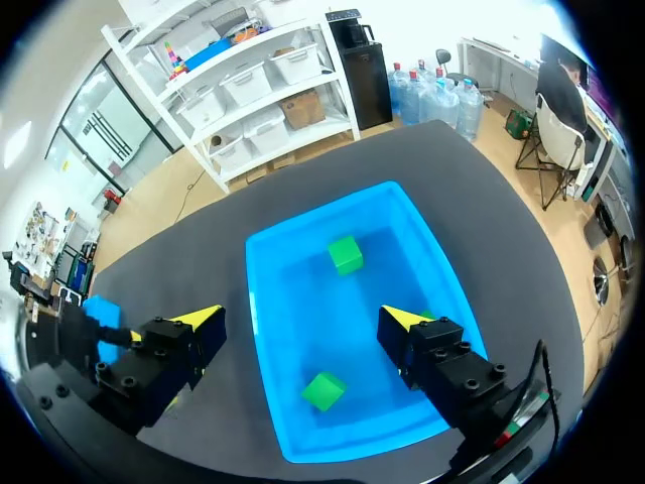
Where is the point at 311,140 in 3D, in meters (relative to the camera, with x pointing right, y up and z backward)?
(0.011, 0.671, -1.399)

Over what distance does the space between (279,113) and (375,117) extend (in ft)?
2.367

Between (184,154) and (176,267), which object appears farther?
(184,154)

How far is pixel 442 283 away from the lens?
0.147 metres

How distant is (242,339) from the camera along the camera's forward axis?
0.238 m

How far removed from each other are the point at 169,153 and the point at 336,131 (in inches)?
111.83

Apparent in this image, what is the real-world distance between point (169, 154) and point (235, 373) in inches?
143.59

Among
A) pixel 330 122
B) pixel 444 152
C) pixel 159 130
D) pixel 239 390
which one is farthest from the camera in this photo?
pixel 159 130

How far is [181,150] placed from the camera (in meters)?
2.597

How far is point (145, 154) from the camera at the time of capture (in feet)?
8.333

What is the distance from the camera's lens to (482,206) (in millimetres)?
218

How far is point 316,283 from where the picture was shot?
0.239m

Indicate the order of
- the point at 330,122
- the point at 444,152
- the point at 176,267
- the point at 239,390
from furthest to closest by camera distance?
the point at 330,122, the point at 176,267, the point at 444,152, the point at 239,390

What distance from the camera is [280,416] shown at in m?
0.125

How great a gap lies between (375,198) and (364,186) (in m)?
0.101

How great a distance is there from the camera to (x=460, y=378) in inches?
1.63

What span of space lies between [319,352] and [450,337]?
0.539 ft

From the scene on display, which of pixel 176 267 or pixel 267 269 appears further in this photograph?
pixel 176 267

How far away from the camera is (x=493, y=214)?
0.679 feet

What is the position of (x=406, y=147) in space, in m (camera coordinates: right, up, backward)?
(0.164, 0.150, -0.315)

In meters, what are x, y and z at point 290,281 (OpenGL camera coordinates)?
(-0.023, -0.054, -0.249)

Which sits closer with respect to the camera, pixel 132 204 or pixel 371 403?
pixel 371 403

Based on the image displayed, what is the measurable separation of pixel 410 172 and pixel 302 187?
172 mm
